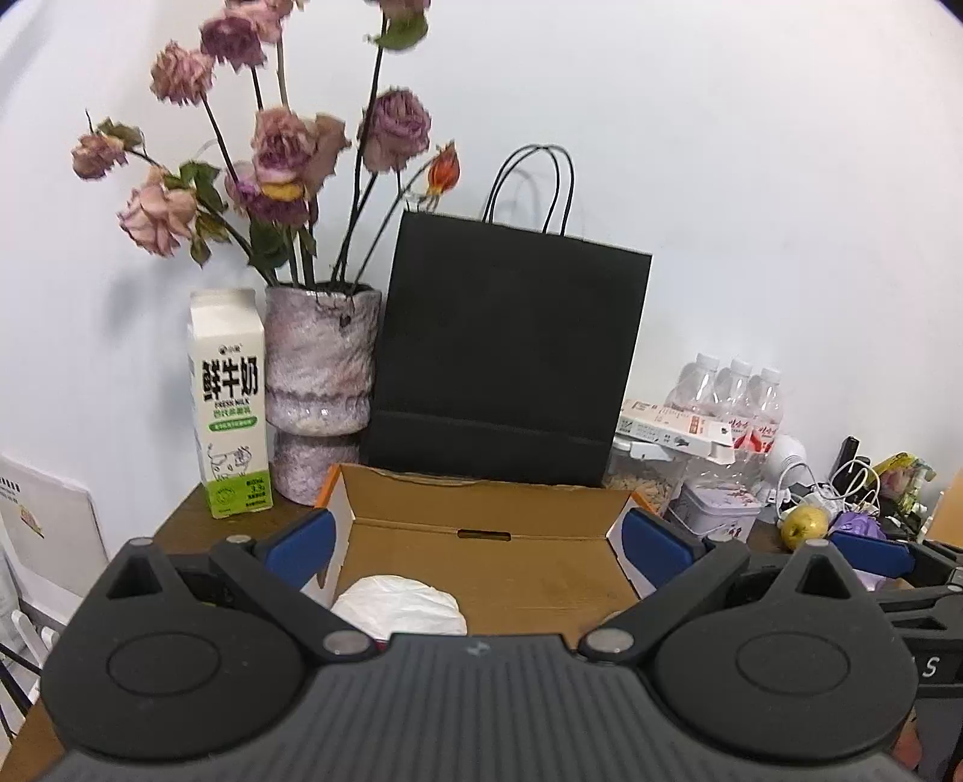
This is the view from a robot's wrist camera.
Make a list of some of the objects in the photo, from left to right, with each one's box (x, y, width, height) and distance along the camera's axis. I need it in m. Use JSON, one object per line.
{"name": "dried pink rose", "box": [118, 167, 79, 90], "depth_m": 0.255}
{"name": "white milk carton", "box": [188, 289, 85, 229], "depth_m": 0.363}
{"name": "dried pink rose", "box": [225, 161, 83, 66], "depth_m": 0.283}
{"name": "dried pink rose", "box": [251, 107, 65, 77], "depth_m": 0.263}
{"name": "dried pink rose", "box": [302, 114, 49, 83], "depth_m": 0.283}
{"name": "brown cardboard box", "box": [314, 465, 330, 181], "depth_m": 0.439}
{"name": "white plastic bag", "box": [331, 575, 136, 66], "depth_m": 0.324}
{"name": "black paper bag", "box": [363, 212, 288, 273], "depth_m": 0.432}
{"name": "dried pink rose", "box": [364, 88, 67, 85], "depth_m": 0.292}
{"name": "clear food container", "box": [603, 436, 86, 80], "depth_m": 0.494}
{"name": "clear plastic bottle", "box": [665, 353, 54, 63], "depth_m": 0.552}
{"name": "white storage container", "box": [668, 481, 94, 61], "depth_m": 0.479}
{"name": "clear plastic bottle", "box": [712, 358, 43, 91], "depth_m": 0.559}
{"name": "clear plastic bottle", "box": [742, 368, 41, 86], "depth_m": 0.554}
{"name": "yellow fruit", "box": [781, 505, 48, 45], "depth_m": 0.466}

